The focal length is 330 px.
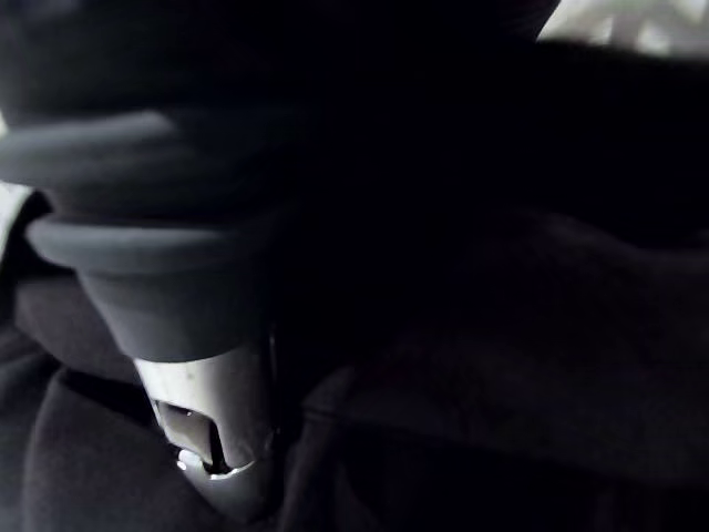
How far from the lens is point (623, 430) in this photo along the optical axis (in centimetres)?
6.9

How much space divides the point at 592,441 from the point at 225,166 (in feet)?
0.28

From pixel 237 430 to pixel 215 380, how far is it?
0.01 meters

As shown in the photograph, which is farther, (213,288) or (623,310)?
(623,310)

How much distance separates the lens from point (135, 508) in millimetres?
78

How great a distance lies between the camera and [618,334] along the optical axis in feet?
0.26

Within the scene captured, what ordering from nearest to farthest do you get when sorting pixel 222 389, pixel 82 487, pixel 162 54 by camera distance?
pixel 162 54 < pixel 222 389 < pixel 82 487

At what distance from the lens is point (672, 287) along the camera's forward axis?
82 millimetres

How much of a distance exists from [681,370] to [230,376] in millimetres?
95

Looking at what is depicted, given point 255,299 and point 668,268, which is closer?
point 255,299

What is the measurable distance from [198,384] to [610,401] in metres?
0.08

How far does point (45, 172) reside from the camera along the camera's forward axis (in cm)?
4.7

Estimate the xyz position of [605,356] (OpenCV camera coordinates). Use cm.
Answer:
(6.0, 1.8, 7.7)

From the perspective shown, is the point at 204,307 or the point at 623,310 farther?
the point at 623,310

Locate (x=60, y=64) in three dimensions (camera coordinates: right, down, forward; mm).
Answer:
(-34, -26, 40)

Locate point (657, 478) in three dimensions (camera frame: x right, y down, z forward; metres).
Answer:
(0.063, 0.040, 0.065)

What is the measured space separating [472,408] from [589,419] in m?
0.02

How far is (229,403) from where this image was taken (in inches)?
2.43

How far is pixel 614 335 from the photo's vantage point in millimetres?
79

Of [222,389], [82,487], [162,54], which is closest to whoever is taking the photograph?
[162,54]

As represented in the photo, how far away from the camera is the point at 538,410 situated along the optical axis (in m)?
0.07

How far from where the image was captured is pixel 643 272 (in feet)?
0.28
